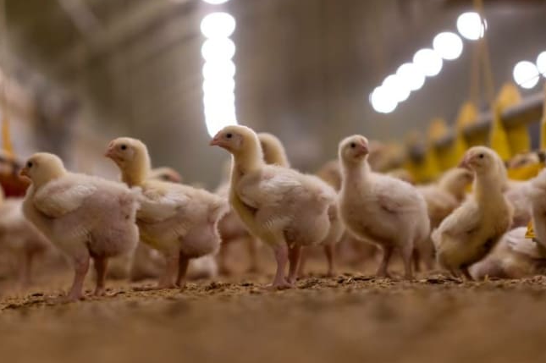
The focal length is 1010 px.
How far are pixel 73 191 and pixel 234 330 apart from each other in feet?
7.26

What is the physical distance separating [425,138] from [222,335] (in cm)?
1014

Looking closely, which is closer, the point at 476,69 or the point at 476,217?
the point at 476,217

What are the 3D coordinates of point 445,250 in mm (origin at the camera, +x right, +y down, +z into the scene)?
(824, 327, 4827)

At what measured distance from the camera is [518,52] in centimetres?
919

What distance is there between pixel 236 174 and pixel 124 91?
17753mm

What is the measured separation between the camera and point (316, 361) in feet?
6.52

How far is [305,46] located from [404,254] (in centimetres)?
1489

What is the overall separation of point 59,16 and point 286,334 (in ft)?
55.2

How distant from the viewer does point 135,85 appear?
2156 centimetres

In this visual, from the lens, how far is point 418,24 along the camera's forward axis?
1502 cm

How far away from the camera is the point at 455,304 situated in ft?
9.16

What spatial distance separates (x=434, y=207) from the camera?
5878mm

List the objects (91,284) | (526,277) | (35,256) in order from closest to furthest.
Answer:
(526,277)
(91,284)
(35,256)

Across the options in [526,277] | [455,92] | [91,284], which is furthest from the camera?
[455,92]

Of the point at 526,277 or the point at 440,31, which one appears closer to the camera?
the point at 526,277

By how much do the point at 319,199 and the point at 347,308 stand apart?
184 cm

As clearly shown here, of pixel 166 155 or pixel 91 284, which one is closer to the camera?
pixel 91 284

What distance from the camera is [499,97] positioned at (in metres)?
7.92

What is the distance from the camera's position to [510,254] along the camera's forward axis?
4836 millimetres

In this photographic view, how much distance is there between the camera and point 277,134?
591 inches

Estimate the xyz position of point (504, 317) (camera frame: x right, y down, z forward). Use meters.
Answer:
(0.56, 0.33, 2.44)

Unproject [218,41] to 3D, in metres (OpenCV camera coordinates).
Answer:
(-0.93, -2.42, 17.32)
